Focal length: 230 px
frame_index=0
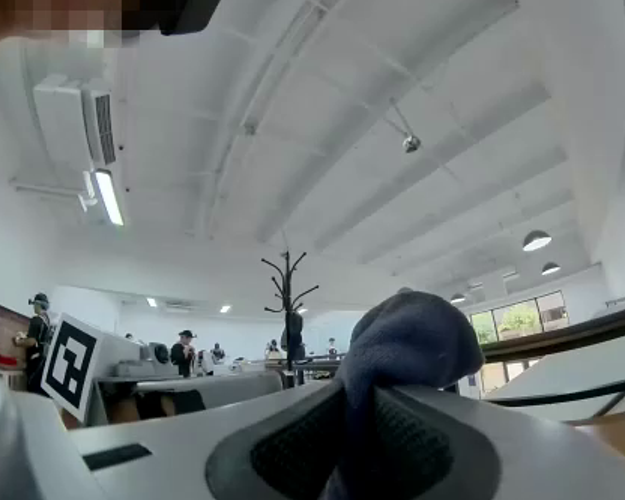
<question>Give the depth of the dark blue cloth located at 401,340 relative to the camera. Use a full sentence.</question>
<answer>The depth of the dark blue cloth located at 401,340 is 0.10 m.</answer>
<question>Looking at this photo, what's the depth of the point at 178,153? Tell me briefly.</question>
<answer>The depth of the point at 178,153 is 3.40 m.</answer>
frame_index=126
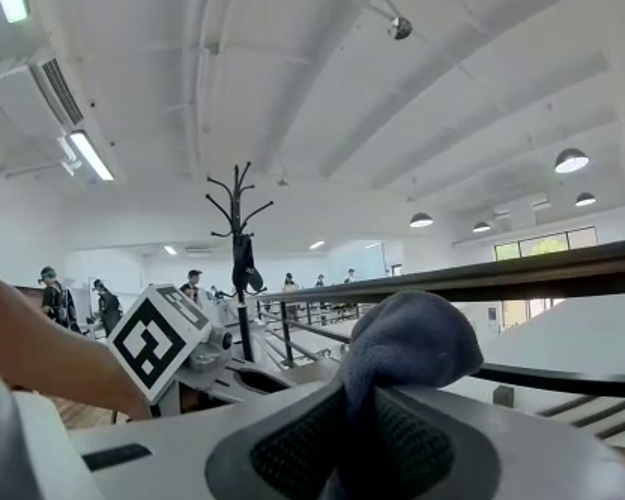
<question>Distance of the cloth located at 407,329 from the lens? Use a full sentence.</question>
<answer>The cloth located at 407,329 has a depth from the camera of 0.10 m.</answer>
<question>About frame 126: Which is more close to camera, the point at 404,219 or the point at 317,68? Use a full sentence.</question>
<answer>Comparing the point at 404,219 and the point at 317,68, the smaller distance from the camera belongs to the point at 317,68.</answer>
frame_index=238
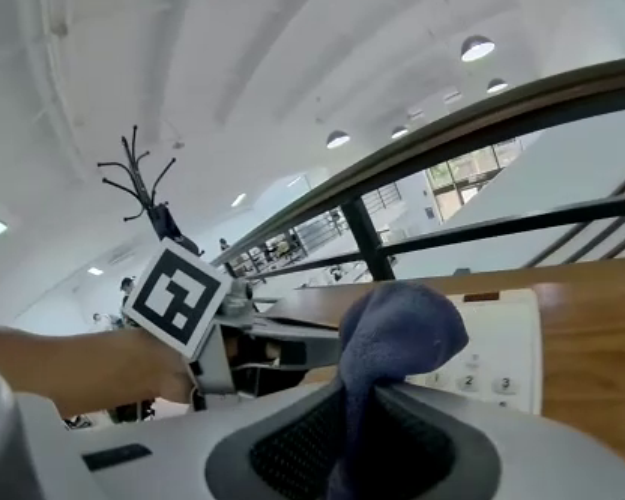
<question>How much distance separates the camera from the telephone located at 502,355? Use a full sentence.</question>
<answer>By my estimate, the telephone located at 502,355 is 0.14 m from the camera.</answer>
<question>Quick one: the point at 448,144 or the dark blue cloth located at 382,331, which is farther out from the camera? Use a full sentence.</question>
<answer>Ranking the dark blue cloth located at 382,331 and the point at 448,144 by depth, the farther comes out as the point at 448,144.</answer>
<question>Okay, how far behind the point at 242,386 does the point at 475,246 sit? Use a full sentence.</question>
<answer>Along the depth axis, the point at 475,246 lies beyond the point at 242,386 by 1.74 m.</answer>
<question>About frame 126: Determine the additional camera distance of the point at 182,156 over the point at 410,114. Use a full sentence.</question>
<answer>The extra depth of the point at 182,156 over the point at 410,114 is 0.60 m.</answer>
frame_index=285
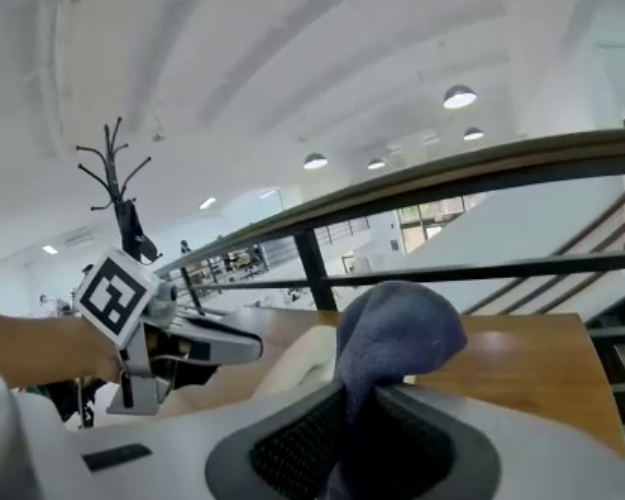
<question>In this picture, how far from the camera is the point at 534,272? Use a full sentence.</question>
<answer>The point at 534,272 appears at a camera distance of 0.32 m.</answer>
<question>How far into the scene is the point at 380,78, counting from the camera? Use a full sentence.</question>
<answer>Seen from the camera, the point at 380,78 lies at a depth of 4.47 m.</answer>
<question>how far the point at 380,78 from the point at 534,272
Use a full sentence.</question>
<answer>The straight-line distance between the point at 380,78 and the point at 534,272 is 5.86 m.</answer>
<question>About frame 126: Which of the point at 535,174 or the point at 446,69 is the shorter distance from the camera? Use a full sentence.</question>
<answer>Of the point at 446,69 and the point at 535,174, the one nearer the lens is the point at 446,69.</answer>
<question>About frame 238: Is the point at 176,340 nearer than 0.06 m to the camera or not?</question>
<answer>no</answer>
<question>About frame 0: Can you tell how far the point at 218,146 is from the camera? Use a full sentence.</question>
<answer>The point at 218,146 lies at roughly 3.32 m from the camera.</answer>
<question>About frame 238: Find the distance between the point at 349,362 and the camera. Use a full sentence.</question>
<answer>The estimated depth of the point at 349,362 from the camera is 0.10 m.</answer>
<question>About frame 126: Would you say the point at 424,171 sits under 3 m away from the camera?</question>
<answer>no</answer>
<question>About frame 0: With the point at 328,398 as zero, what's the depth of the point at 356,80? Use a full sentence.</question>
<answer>Subtracting the depth of the point at 328,398 from that of the point at 356,80 gives 2.57 m.</answer>
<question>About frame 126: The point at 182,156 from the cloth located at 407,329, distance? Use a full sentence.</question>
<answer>A string stretched from the point at 182,156 to the cloth located at 407,329 would measure 5.44 m.</answer>
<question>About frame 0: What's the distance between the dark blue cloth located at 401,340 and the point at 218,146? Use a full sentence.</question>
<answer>Measured point to point, the dark blue cloth located at 401,340 and the point at 218,146 are 3.90 m apart.</answer>
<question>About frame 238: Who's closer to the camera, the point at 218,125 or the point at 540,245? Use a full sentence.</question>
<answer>Checking the point at 218,125 against the point at 540,245, the one with less depth is the point at 540,245.</answer>
